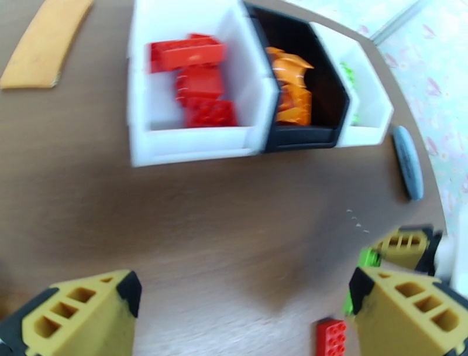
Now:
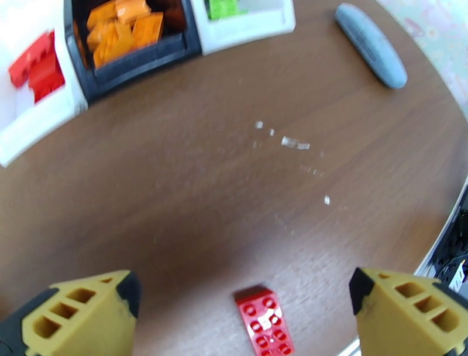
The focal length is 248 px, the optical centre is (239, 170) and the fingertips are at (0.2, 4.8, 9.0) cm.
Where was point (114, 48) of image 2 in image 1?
[286, 112]
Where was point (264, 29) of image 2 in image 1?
[369, 141]
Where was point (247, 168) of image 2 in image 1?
[339, 239]
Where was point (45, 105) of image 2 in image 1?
[221, 134]
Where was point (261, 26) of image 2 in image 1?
[368, 138]
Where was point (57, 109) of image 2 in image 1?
[230, 143]
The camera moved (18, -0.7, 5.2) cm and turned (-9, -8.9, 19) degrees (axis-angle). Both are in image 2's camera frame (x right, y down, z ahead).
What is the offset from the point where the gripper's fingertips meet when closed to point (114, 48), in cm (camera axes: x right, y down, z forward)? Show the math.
Same point in image 1: (286, 112)
Lens distortion: too large to triangulate
Depth ≈ 19.0 cm
Right of the camera ≈ -12.0 cm
Down from the camera ≈ -11.6 cm
Offset = (right, down, depth) − fingertips = (-12.0, -11.6, 19.0) − (0.2, 4.8, 9.0) = (-12.2, -16.4, 10.0) cm
Would the fingertips close on that exact spot? no
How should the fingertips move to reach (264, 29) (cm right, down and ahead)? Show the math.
Same point in image 1: (369, 141)
Lens distortion: too large to triangulate
Depth ≈ 23.3 cm
Right of the camera ≈ 2.7 cm
Down from the camera ≈ -15.2 cm
Offset = (right, down, depth) − fingertips = (2.7, -15.2, 23.3) − (0.2, 4.8, 9.0) = (2.5, -20.0, 14.3) cm
Would the fingertips close on that exact spot? no
